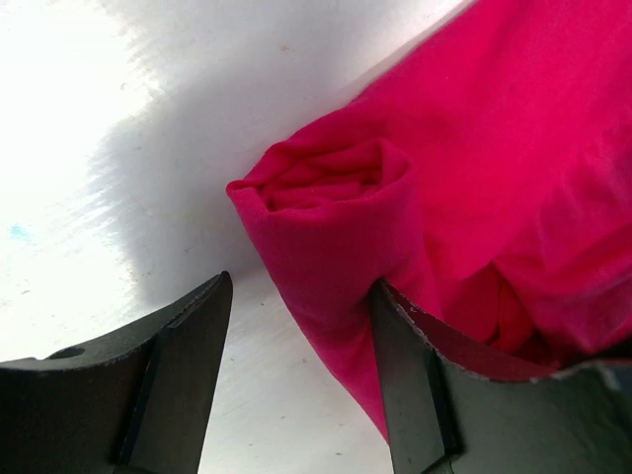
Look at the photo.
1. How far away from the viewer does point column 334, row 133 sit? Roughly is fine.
13 centimetres
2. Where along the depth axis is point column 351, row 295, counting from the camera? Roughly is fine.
14 centimetres
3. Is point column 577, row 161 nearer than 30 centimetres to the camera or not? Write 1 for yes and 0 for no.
1
